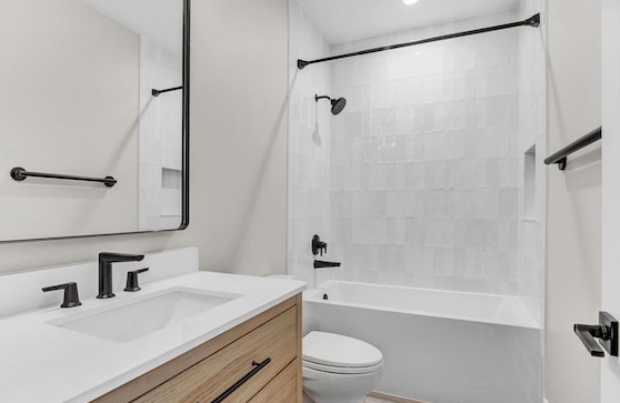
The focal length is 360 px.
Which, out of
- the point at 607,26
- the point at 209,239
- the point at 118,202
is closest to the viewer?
the point at 607,26

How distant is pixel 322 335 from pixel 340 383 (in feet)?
1.29

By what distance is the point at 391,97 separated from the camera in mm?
3061

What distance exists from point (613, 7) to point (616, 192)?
0.33 meters

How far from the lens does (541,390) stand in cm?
183

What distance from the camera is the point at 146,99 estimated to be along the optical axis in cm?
134

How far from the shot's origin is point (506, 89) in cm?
268

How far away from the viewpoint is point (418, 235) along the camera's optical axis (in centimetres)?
295

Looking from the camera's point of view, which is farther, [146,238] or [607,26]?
[146,238]

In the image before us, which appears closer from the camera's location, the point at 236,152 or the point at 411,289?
the point at 236,152

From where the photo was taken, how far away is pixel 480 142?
277cm

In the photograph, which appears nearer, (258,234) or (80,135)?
(80,135)

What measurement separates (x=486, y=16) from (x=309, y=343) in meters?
2.69

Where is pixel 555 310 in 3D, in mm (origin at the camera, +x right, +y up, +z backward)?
(1111, -495, -1626)

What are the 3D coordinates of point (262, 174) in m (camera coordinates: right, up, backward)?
(-0.28, 0.16, -2.14)

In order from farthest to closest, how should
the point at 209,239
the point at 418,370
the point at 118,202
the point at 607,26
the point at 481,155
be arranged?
the point at 481,155, the point at 418,370, the point at 209,239, the point at 118,202, the point at 607,26

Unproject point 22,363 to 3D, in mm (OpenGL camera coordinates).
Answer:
(-489, -276, -604)

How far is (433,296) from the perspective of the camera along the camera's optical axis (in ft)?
9.32

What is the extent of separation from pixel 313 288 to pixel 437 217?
1.14 m

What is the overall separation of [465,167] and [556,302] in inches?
55.8

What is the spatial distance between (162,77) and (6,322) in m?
0.97

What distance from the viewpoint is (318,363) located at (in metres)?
1.68

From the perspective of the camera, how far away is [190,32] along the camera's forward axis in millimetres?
1579
